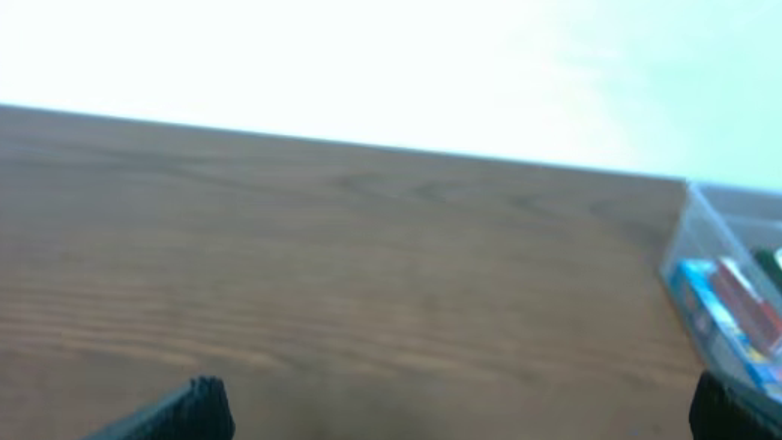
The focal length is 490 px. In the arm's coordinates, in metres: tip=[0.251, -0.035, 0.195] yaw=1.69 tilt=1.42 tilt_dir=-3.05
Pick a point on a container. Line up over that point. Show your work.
Container: at (710, 239)
Where the gripper would land: below the picture
Error right in the picture ≈ 0.241 m
Error up in the picture ≈ 0.269 m
Picture right, in the arm's axes = (cos(yaw), sin(yaw)) = (cos(1.69), sin(1.69)) = (-0.119, 0.993)
Picture up, in the arm's axes = (-sin(yaw), cos(yaw)) = (-0.993, -0.119)
Move = error right · picture right + error up · picture up = 0.241 · (-0.119, 0.993) + 0.269 · (-0.993, -0.119) = (-0.296, 0.207) m
Target = tip + move = (0.251, -0.035) + (-0.296, 0.207) = (-0.045, 0.172) m
Length of the move = √((-0.296)² + 0.207²) = 0.361 m
Already lined up (within 0.02 m)? 0.361 ≥ 0.02, so no
